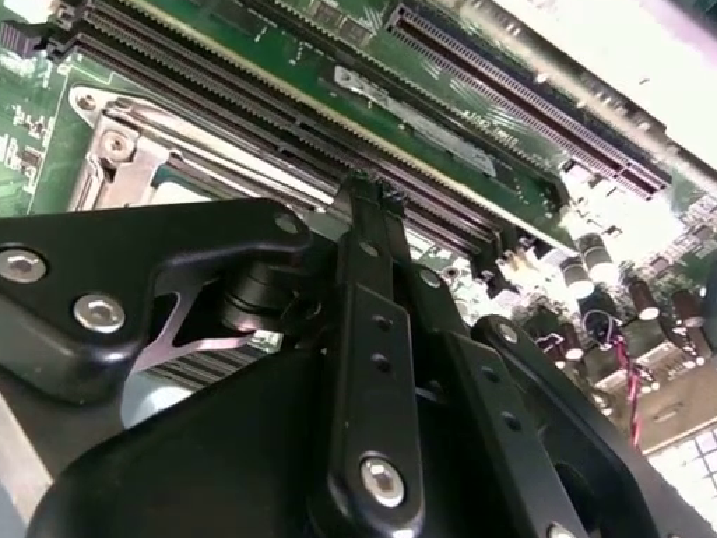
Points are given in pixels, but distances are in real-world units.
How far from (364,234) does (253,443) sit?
0.063 metres

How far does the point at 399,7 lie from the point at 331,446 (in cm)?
9.7

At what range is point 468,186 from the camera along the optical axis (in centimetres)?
12.9

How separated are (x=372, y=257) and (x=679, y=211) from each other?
0.365ft

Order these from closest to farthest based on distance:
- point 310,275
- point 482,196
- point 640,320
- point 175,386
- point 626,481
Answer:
point 626,481
point 310,275
point 482,196
point 640,320
point 175,386

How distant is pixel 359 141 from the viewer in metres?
0.156

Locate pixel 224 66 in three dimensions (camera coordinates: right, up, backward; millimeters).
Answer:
(-35, 52, -139)

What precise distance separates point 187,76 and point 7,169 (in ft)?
0.237

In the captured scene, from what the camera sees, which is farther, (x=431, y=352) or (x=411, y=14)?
(x=411, y=14)

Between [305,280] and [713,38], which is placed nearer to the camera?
[713,38]

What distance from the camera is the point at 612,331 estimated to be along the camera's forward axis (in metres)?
0.185

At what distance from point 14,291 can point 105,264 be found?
0.014 meters

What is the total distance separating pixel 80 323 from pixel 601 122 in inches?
5.43

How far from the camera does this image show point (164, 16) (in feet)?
0.333

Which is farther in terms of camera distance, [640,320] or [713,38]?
[640,320]

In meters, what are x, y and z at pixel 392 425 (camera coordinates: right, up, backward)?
(0.004, -0.020, -0.072)

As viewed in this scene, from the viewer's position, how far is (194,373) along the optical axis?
0.762 ft

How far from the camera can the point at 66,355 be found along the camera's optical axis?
6.4 cm

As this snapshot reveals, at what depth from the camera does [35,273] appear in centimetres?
7.0

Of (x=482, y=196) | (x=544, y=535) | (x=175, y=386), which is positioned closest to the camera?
(x=544, y=535)

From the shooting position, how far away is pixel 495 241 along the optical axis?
0.570 ft

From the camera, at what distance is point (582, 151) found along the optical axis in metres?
0.147

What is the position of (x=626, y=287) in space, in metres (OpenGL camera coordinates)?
(0.090, -0.006, -0.193)
